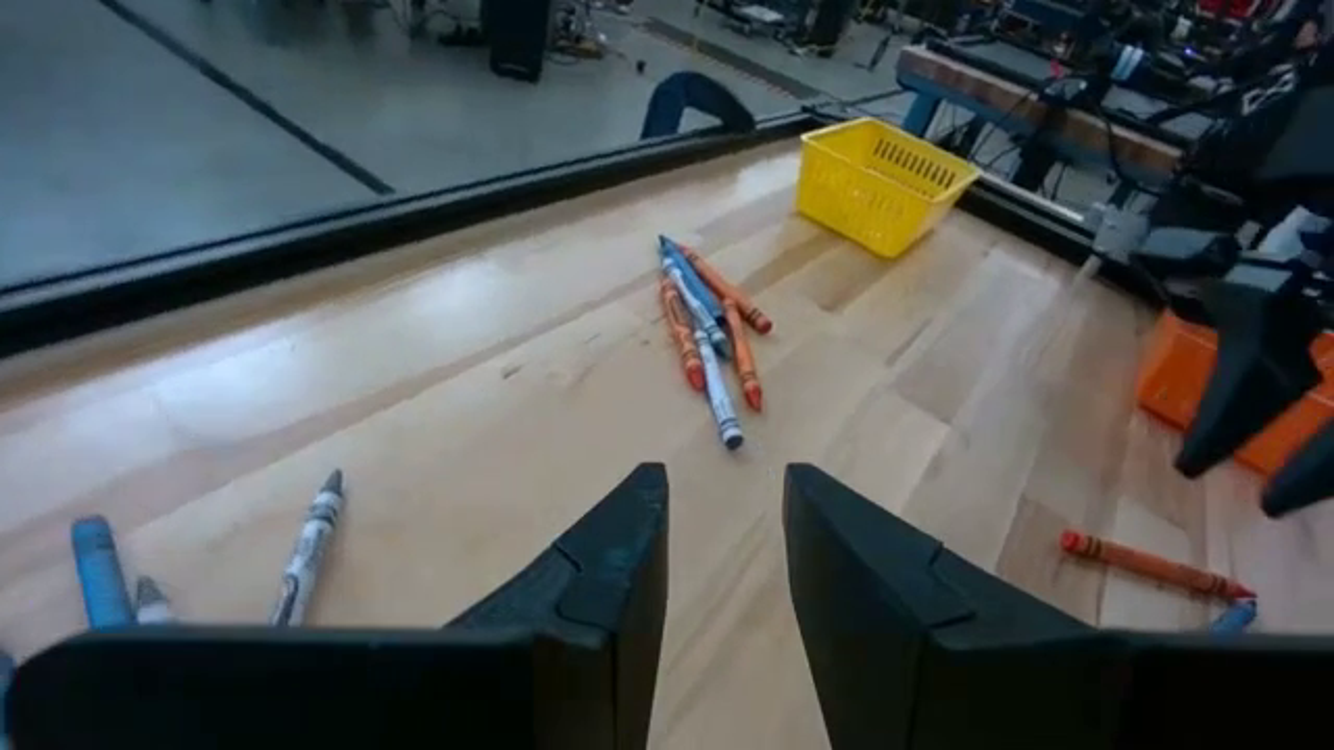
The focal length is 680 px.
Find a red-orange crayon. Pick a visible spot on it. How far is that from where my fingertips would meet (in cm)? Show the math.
Where the fingertips would meet: at (734, 498), depth: about 11.0 cm
Red-orange crayon: at (1178, 573), depth: about 30.3 cm
Ahead = object depth - fingertip depth = 30.3 - 11.0 = 19.3 cm
Right of the fingertips: about 22.1 cm
Down from the fingertips: about 6.9 cm
Straight-line distance = sqrt(ahead^2 + right^2 + down^2) = sqrt(19.3^2 + 22.1^2 + 6.9^2) = 30.1 cm
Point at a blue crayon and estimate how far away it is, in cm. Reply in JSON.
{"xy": [109, 607], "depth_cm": 17.5}
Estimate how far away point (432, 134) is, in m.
2.58
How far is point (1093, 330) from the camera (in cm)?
51.3
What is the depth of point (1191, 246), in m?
0.29
